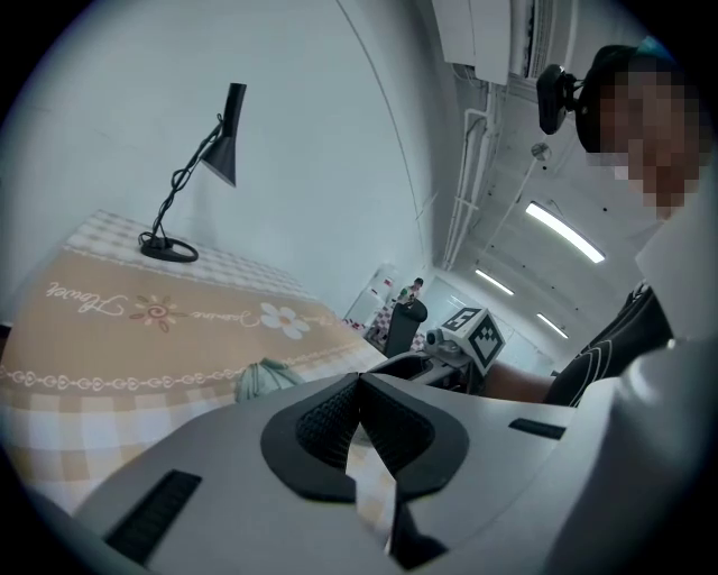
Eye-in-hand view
Depth-wise, which is further back, the umbrella at (264, 381) or pixel (315, 370)? -> Pixel (315, 370)
Give me the direct distance from the umbrella at (264, 381) to pixel (468, 286). -> 5410 millimeters
How far back from the lens is pixel (252, 389)? -> 191 millimeters
Which is more close to camera, pixel (468, 286) or pixel (386, 166)? -> Pixel (386, 166)
